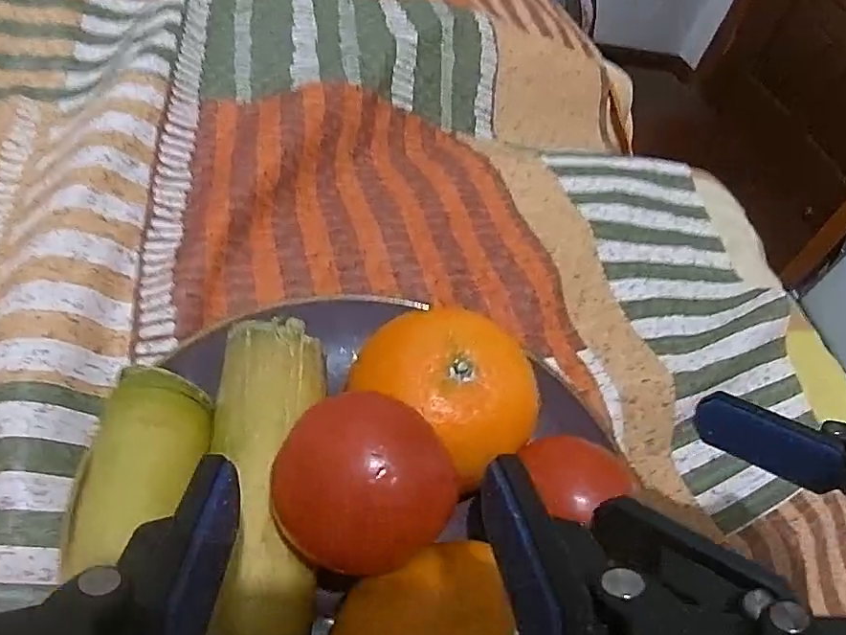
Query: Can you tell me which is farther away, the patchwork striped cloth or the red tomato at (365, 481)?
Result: The patchwork striped cloth.
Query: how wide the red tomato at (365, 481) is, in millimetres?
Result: ~46mm.
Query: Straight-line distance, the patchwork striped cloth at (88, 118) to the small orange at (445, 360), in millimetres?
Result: ~209mm.
